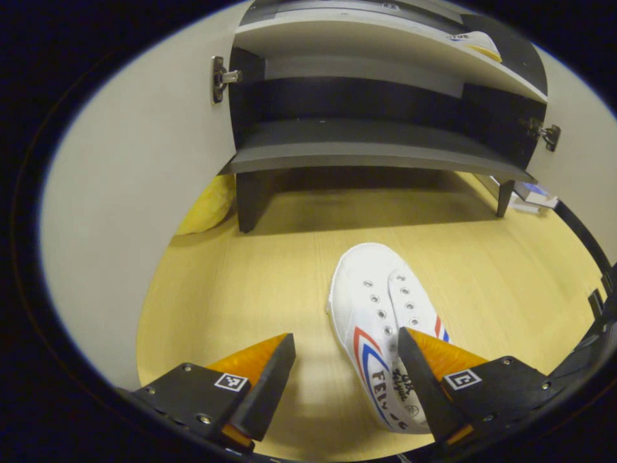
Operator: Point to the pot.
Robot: Pot not found.
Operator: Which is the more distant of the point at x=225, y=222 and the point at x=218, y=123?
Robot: point at x=225, y=222
